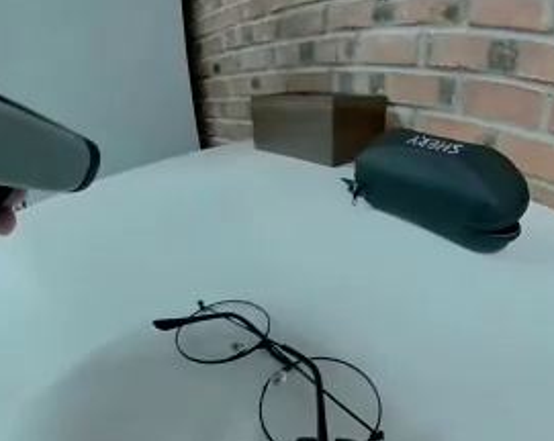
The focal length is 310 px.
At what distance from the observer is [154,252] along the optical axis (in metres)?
0.27

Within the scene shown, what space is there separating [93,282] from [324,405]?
0.695 ft

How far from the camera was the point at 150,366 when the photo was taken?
0.502ft

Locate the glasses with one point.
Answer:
(301,360)

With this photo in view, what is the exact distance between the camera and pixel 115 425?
0.397 ft

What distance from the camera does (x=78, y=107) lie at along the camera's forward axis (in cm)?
69.3

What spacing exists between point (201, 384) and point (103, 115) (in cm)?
78.7

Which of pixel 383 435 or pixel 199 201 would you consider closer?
pixel 383 435

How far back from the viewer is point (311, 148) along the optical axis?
1.528 feet

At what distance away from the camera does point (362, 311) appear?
17.3 centimetres

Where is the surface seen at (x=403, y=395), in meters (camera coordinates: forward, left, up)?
(0.118, -0.057, -0.079)

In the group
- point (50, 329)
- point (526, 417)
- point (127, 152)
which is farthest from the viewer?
point (127, 152)

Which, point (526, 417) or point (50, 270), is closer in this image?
point (526, 417)

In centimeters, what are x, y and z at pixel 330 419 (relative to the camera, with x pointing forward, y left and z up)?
(11.3, -2.1, -8.5)

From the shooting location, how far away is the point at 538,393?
10.2cm

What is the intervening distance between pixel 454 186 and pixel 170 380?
0.23 metres

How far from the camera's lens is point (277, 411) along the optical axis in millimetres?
120

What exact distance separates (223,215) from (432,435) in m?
0.27
